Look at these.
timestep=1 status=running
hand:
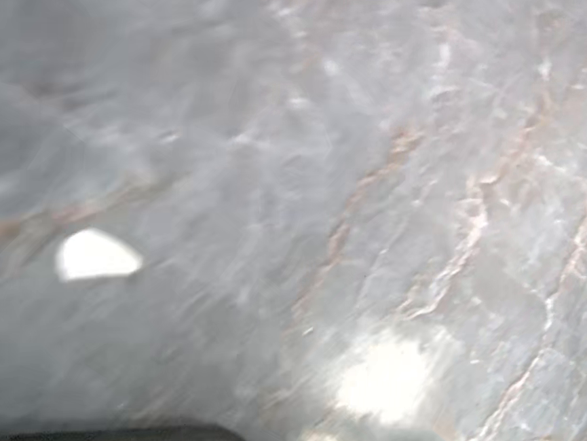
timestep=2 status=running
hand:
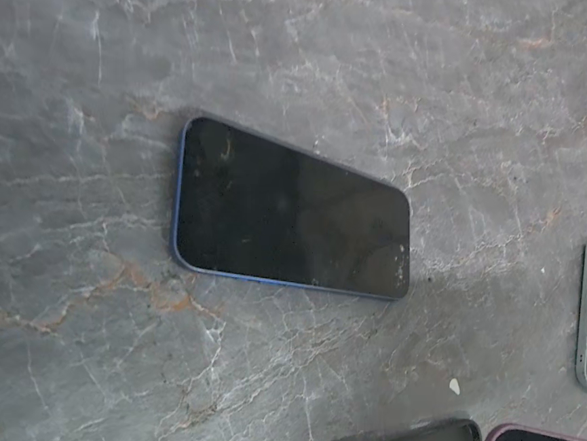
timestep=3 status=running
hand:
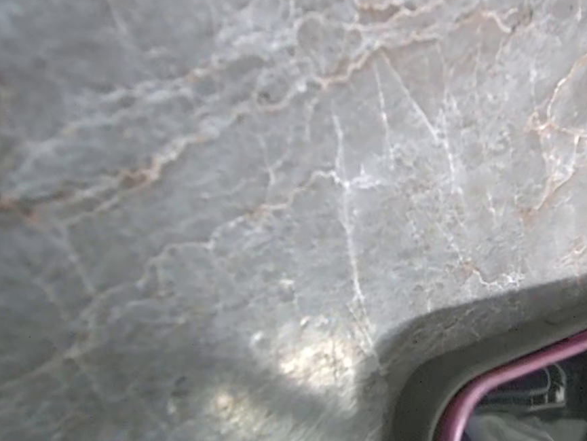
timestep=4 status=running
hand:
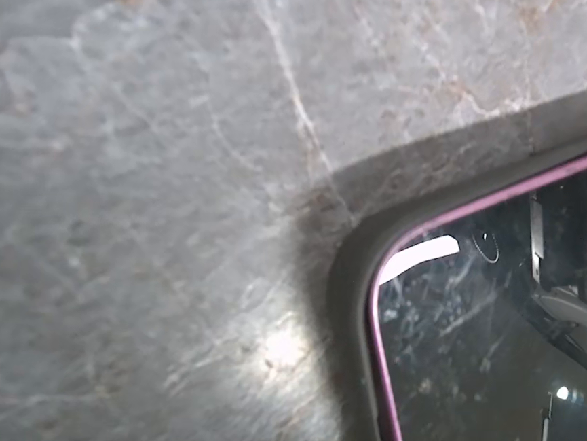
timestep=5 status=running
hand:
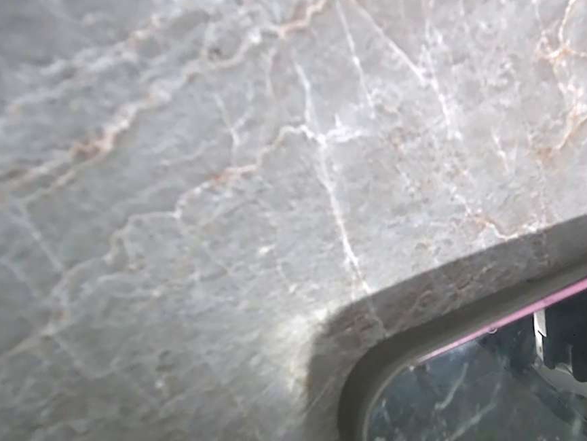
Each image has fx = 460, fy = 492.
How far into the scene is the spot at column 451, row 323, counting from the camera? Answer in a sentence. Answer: I'd estimate 0.084 m.
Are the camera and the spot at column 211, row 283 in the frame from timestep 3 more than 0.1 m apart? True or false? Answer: false
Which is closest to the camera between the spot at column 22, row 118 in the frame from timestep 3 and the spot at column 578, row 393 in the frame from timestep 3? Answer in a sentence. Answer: That would be the spot at column 22, row 118 in the frame from timestep 3.
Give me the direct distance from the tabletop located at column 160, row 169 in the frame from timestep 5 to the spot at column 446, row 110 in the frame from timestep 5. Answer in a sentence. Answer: The distance is about 0.053 m.
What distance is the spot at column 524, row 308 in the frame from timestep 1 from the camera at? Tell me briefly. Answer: About 0.124 m.
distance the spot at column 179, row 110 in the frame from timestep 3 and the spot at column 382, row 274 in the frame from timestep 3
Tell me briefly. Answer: About 0.045 m.
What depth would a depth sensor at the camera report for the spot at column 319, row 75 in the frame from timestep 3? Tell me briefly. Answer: 0.081 m, roughly.
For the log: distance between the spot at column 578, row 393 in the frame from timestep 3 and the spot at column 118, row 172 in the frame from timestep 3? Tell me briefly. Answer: ~0.112 m
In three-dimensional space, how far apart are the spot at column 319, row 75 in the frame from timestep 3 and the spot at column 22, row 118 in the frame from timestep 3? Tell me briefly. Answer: ~0.041 m
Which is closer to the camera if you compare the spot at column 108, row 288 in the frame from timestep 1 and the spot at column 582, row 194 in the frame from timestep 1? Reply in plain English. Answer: Closer: the spot at column 108, row 288 in the frame from timestep 1
